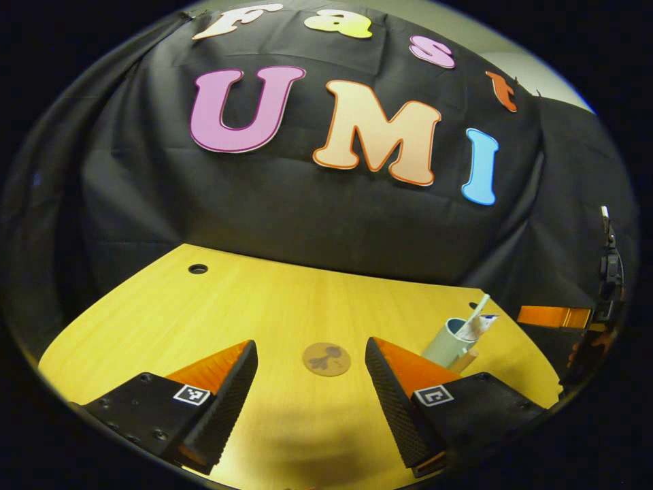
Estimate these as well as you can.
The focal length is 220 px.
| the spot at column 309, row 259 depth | 64.3 centimeters. |
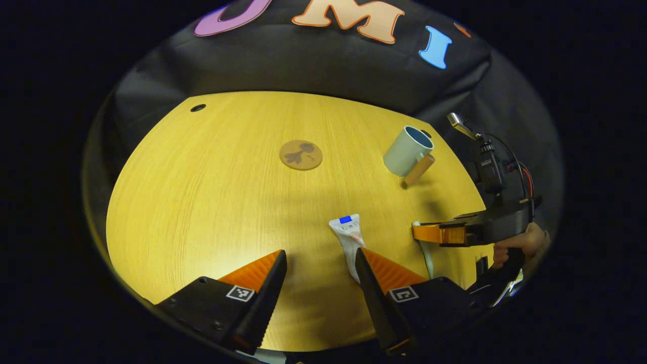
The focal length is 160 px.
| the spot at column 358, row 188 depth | 28.5 centimeters. |
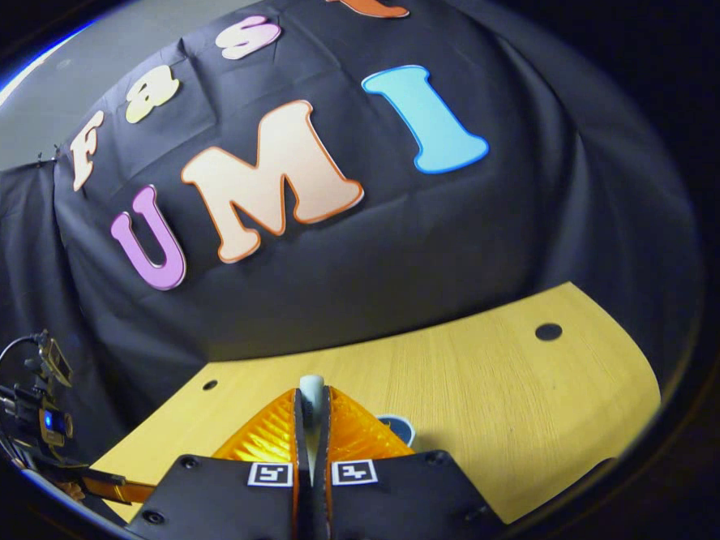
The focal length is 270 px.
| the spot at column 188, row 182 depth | 52.3 centimeters. |
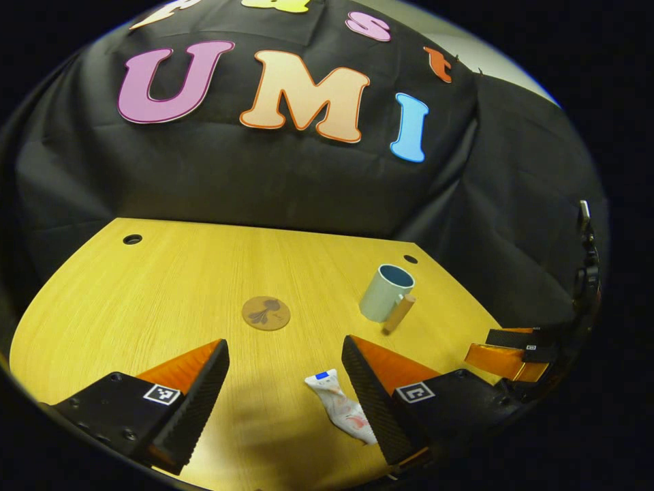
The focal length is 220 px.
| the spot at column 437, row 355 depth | 32.8 centimeters. |
